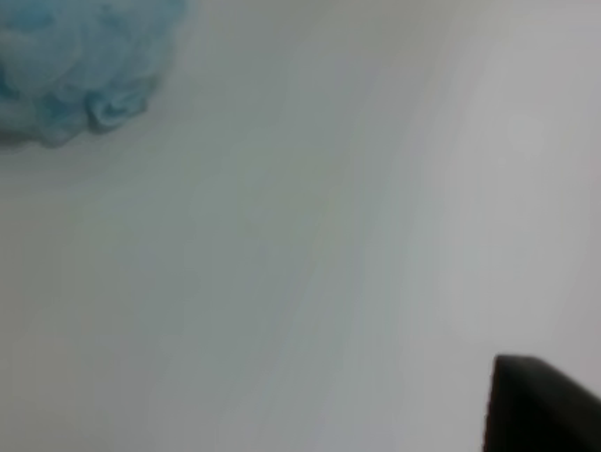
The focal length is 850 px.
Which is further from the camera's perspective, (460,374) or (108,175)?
(108,175)

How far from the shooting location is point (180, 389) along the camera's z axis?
38.7 cm

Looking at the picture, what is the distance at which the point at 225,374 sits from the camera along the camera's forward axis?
0.391m

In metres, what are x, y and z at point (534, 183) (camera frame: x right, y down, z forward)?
(0.122, -0.022, 0.458)

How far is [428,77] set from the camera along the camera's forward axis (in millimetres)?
505

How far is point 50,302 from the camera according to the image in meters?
0.413

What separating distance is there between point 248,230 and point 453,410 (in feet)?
0.446

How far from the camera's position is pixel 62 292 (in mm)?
417

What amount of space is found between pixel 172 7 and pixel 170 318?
0.165 meters

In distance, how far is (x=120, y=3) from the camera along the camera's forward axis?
1.365 ft

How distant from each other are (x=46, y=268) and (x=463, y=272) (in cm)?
20.7

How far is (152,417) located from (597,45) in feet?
1.109

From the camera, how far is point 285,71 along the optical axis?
0.507m

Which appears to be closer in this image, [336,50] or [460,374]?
[460,374]

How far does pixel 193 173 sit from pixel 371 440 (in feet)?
0.574

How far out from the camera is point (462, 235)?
438 mm

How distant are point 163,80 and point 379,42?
132mm

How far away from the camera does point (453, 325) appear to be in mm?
407

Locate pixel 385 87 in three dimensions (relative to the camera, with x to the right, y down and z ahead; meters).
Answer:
(0.049, -0.080, 0.500)

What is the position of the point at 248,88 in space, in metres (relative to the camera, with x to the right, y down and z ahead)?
(-0.030, -0.080, 0.499)

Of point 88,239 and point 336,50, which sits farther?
point 336,50
